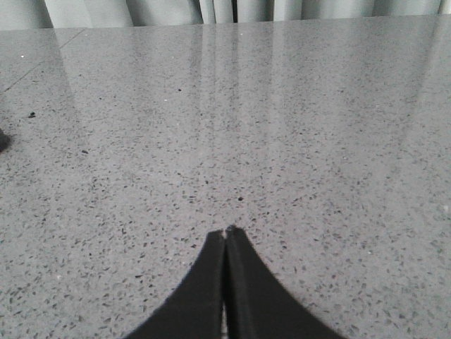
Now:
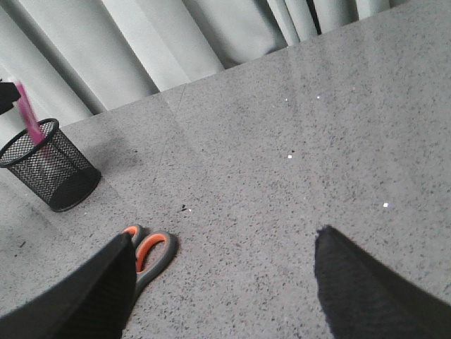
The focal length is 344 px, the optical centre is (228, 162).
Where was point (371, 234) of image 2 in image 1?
[235, 156]
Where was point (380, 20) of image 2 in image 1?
[290, 24]
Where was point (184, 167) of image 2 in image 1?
[50, 85]
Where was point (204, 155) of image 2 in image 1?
[79, 79]
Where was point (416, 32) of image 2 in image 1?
[317, 36]
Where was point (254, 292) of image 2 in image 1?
[85, 191]
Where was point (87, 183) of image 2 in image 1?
out of view
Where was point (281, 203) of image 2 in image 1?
[151, 124]
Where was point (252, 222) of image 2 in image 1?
[111, 135]
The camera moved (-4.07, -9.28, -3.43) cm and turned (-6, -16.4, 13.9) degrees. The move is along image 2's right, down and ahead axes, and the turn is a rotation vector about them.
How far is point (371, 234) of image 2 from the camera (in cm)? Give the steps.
Match in image 1: (235, 156)
Lens distortion: small
With the camera's turn undone = (235, 156) rotated by (6, 16.4, -13.9) degrees = (330, 105)
Parallax in y = 105 − 234 = -129 px
Pixels from centre = 105 − 162 = -57 px
Depth = (focal length × move down − pixels from centre × move ahead) / parallax = (344 × (-9.28) − (-57) × (-3.43)) / (-129) = (-3192.32 − 195.51) / (-129) = -3387.83 / (-129) = 26.3 cm
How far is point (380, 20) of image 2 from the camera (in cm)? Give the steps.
Match in image 1: (290, 24)
Lens distortion: small
With the camera's turn undone = (290, 24) rotated by (6, 16.4, -13.9) degrees = (359, -60)
Parallax in y = -60 − 20 = -80 px
Pixels from centre = -60 − 162 = -222 px
Depth = (focal length × move down − pixels from centre × move ahead) / parallax = (344 × (-9.28) − (-222) × (-3.43)) / (-80) = (-3192.32 − 761.46) / (-80) = -3953.78 / (-80) = 49.4 cm
